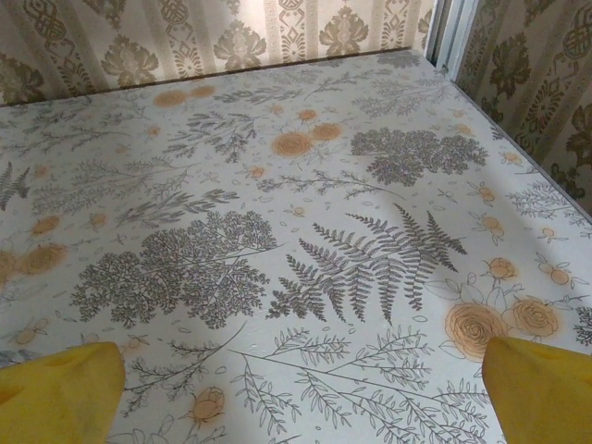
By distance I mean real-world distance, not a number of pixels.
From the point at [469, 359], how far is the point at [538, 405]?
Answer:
Close to 16.4 centimeters.
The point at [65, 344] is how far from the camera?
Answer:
The point at [65, 344] sits about 23.8 centimeters away.
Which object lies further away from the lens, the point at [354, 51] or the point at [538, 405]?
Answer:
The point at [354, 51] is further away.
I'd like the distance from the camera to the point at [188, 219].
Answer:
I'd estimate 30.8 centimeters.
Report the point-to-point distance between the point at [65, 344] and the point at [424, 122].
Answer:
About 37.9 centimeters apart.
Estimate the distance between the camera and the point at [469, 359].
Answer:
It's 22.1 centimeters away.
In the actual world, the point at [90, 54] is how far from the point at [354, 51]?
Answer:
Best guess: 34.5 centimeters.
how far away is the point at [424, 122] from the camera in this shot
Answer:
Roughly 38.9 centimeters from the viewpoint.
